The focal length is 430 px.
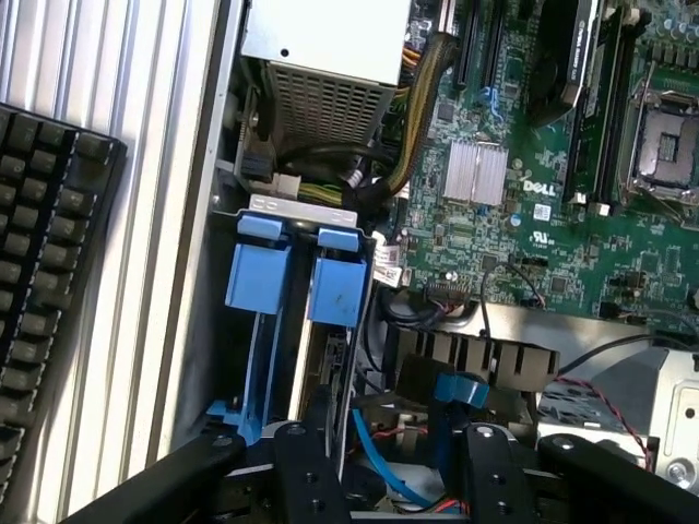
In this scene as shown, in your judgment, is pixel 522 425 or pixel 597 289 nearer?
pixel 522 425

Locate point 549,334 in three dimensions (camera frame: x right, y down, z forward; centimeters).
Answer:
(16.2, 5.5, 34.6)

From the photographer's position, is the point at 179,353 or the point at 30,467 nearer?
the point at 179,353

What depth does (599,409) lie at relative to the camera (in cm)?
29.5

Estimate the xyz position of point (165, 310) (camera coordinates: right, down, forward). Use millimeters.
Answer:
(-142, 34, 331)

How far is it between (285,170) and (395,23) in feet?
0.39

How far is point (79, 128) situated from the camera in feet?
0.98

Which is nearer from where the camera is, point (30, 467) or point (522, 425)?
point (522, 425)

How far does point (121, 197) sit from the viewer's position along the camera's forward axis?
1.066 ft

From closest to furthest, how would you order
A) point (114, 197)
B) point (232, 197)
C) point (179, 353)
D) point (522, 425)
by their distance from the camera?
point (179, 353) < point (232, 197) < point (522, 425) < point (114, 197)

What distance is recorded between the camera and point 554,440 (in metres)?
0.10

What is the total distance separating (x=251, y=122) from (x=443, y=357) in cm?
16.3

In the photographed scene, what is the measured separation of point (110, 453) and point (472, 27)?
42.8 centimetres

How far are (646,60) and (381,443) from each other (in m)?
0.35

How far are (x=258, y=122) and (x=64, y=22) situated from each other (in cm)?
23.5

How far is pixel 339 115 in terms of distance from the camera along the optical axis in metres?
0.21

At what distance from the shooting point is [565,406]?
0.983 feet

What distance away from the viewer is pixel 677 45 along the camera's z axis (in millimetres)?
340

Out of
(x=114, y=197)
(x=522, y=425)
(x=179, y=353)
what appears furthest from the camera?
(x=114, y=197)

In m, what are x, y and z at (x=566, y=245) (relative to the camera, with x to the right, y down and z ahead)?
(0.170, -0.017, 0.334)

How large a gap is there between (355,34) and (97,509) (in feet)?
0.56

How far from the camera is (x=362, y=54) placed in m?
0.17

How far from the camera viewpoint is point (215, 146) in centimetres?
16.1
